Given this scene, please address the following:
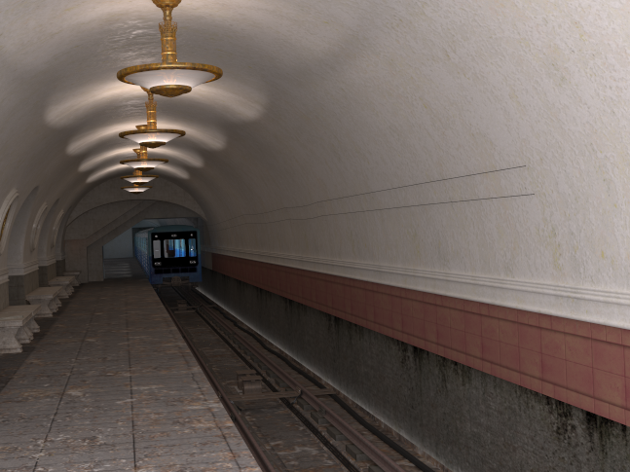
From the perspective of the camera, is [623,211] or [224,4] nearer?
[623,211]

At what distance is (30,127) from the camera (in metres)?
11.9

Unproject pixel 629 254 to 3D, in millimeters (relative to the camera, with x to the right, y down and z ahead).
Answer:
(2099, 123, 5964)

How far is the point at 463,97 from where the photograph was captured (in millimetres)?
7364

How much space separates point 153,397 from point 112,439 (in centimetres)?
184

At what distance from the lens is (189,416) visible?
26.9ft

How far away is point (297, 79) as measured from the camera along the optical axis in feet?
33.8

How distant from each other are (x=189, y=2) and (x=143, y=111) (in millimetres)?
7455

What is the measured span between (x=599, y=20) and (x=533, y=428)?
391 centimetres

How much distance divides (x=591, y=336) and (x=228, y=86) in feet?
23.6

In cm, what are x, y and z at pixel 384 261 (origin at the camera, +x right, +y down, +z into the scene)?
(90, 33, 1140)

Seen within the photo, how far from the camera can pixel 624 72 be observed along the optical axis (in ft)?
17.4

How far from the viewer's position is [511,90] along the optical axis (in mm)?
6605

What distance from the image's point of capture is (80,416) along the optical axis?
834cm

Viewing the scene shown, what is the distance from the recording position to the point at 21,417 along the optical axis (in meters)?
8.36

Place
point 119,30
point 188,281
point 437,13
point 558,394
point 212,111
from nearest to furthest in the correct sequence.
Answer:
point 437,13, point 558,394, point 119,30, point 212,111, point 188,281

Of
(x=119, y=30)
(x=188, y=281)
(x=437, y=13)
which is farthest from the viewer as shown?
(x=188, y=281)

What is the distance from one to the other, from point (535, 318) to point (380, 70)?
2756 mm

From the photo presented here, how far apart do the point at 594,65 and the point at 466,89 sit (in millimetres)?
1758

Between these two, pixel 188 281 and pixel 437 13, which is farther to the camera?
pixel 188 281

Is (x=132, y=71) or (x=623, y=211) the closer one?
(x=623, y=211)

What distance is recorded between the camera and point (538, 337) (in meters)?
7.34

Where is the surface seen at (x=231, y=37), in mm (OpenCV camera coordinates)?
(-938, -2223, 9599)
